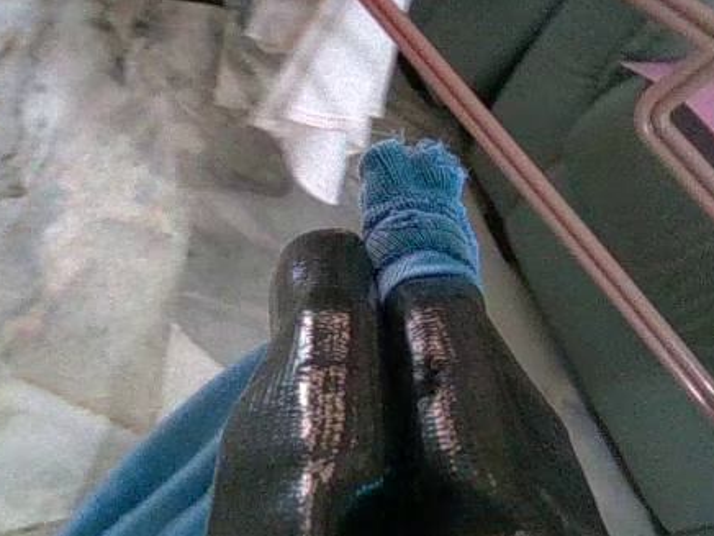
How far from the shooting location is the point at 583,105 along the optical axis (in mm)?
1023

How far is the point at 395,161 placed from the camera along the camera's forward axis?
0.097 m

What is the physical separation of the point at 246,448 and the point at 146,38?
114.3 centimetres

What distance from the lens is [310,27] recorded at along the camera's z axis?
648 millimetres

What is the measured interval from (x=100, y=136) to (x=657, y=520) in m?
1.014

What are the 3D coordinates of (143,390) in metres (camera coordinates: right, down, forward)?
(-0.255, 0.145, 0.783)

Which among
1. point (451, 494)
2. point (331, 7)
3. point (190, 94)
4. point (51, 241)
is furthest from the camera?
point (190, 94)

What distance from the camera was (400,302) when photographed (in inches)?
3.17

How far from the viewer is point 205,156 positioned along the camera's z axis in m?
1.000

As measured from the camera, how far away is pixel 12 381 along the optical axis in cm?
71.7

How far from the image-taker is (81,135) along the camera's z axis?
91.0 centimetres

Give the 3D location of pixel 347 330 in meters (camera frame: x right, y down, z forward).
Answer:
(-0.001, 0.007, 0.071)

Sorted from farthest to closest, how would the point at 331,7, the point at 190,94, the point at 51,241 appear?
the point at 190,94
the point at 51,241
the point at 331,7

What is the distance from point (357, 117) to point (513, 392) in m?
0.642

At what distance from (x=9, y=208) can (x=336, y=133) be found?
43.5cm

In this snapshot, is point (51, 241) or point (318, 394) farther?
point (51, 241)

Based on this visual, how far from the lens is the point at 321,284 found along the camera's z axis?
80 millimetres

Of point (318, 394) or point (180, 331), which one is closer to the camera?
point (318, 394)

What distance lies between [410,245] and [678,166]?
0.538 feet

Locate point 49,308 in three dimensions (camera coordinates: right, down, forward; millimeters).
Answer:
(-367, 49, 774)

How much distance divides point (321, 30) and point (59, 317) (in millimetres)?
455

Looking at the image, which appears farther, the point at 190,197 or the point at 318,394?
the point at 190,197

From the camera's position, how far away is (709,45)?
0.201 metres
